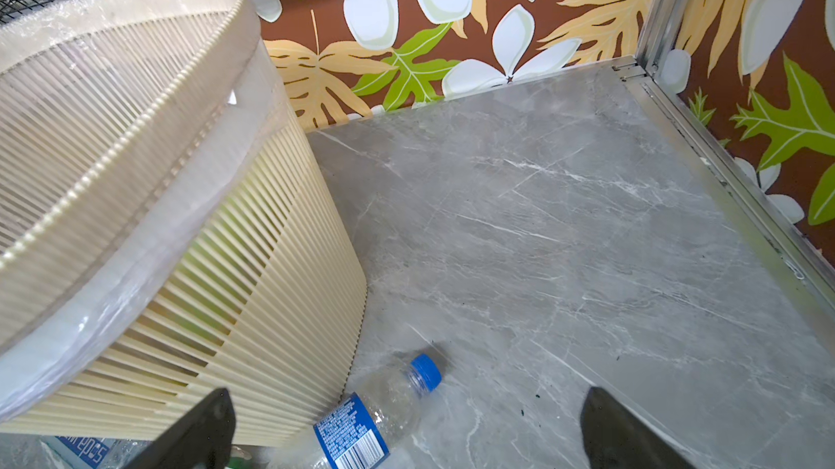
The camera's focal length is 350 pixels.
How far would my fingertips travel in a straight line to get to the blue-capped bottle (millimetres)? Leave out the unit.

219

